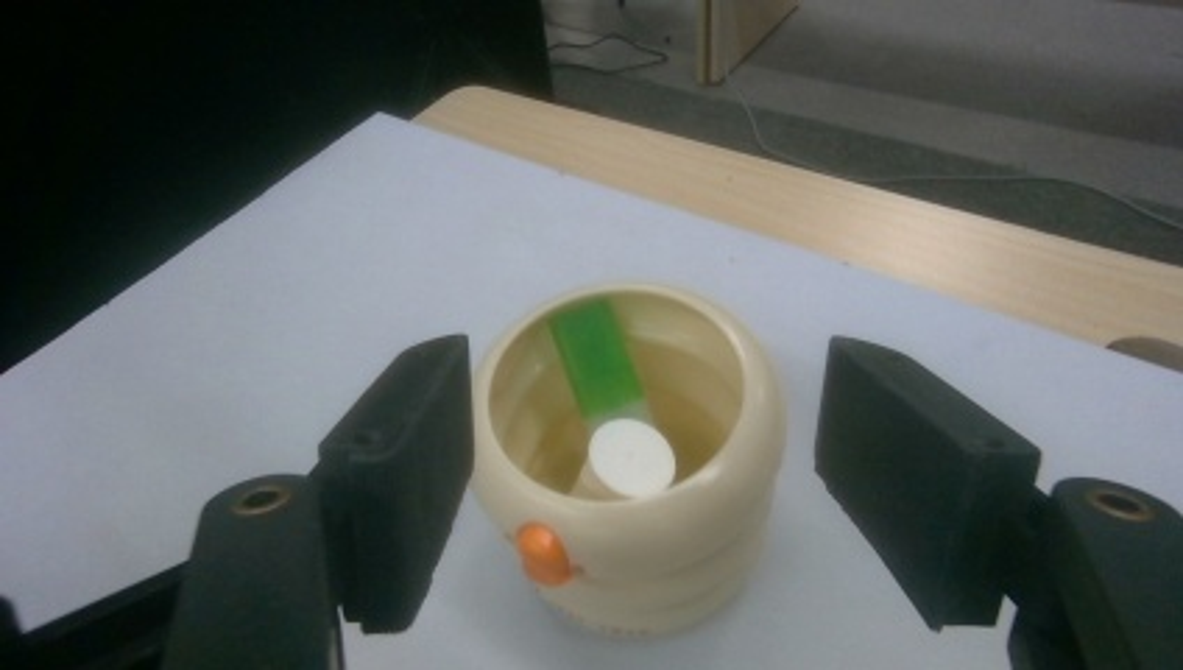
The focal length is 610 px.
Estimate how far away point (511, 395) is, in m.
0.20
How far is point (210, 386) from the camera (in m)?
0.34
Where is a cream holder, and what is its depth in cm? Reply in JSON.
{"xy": [637, 565], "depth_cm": 16.8}
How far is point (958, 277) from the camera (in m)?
0.35
